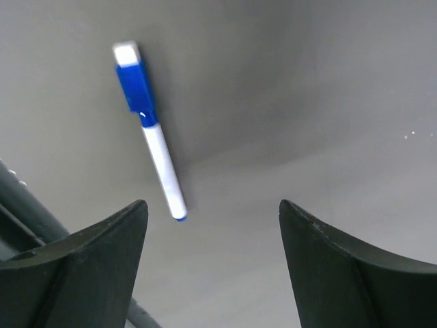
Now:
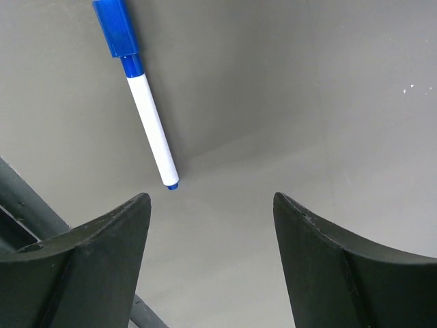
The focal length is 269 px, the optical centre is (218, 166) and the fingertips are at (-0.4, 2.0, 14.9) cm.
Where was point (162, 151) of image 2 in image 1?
[173, 188]
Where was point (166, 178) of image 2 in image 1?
[176, 212]
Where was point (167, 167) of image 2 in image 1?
[177, 202]
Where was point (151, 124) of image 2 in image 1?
[164, 166]
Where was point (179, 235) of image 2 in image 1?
[185, 259]
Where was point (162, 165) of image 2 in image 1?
[172, 201]
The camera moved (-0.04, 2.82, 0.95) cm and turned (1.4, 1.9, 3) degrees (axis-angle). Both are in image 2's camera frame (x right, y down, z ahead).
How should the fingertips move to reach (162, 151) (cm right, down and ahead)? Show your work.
Match in image 1: (173, 188)
Lens distortion: small
Corrected for the turn = (173, 188) rotated by (-1.4, -1.9, -3) degrees = (165, 197)
Parallax in y = 197 - 151 = 46 px
Pixels from centre = 197 - 166 = 31 px
Depth = (focal length * move down - pixels from centre * move ahead) / parallax = (269 * 2.82 - 31 * 0.95) / 46 = (758.58 - 29.45) / 46 = 729.13 / 46 = 15.9 cm
Right of the camera = (x - centre x) * depth / focal length = (162 - 218) * 15.9 / 269 = -3.3 cm
Down from the camera = (y - centre y) * depth / focal length = (151 - 166) * 15.9 / 269 = -0.9 cm
From the fingertips = (right, down, depth) - fingertips = (-3.3, -0.9, 15.9) - (-0.4, 2.0, 14.9) = (-2.9, -2.9, 1.0) cm
Would the fingertips close on that exact spot? no
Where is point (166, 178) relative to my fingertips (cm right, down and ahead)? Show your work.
Match in image 1: (176, 212)
Lens distortion: small
Corrected for the turn = (176, 212) rotated by (-1.4, -1.9, -3) degrees = (169, 221)
Parallax in y = 221 - 178 = 43 px
Pixels from centre = 221 - 166 = 55 px
Depth = (focal length * move down - pixels from centre * move ahead) / parallax = (269 * 2.82 - 55 * 0.95) / 43 = (758.58 - 52.25) / 43 = 706.33 / 43 = 16.4 cm
Right of the camera = (x - centre x) * depth / focal length = (166 - 218) * 16.4 / 269 = -3.2 cm
Down from the camera = (y - centre y) * depth / focal length = (178 - 166) * 16.4 / 269 = 0.7 cm
From the fingertips = (right, down, depth) - fingertips = (-3.2, 0.7, 16.4) - (-0.4, 2.0, 14.9) = (-2.8, -1.3, 1.5) cm
Would the fingertips close on that exact spot? no
